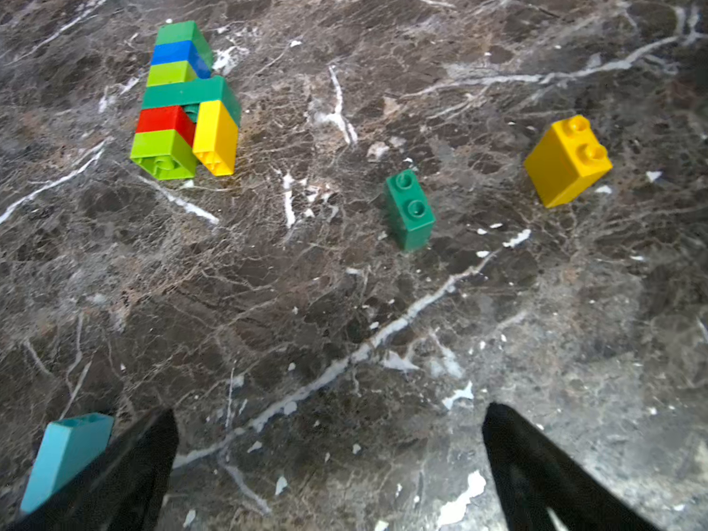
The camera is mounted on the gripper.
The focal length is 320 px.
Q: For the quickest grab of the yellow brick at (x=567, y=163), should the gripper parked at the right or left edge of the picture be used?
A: Right.
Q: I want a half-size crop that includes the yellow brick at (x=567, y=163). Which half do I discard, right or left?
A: Left.
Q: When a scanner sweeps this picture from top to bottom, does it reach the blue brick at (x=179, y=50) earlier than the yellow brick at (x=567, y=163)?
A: Yes.
